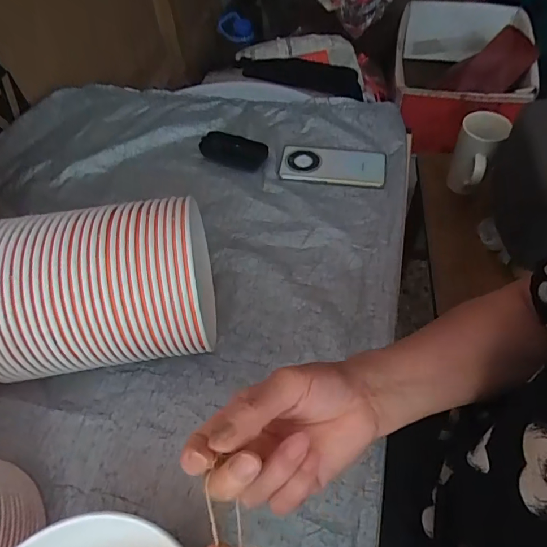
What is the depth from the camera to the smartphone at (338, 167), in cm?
64.7
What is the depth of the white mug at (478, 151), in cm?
77.9
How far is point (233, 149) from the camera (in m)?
0.657
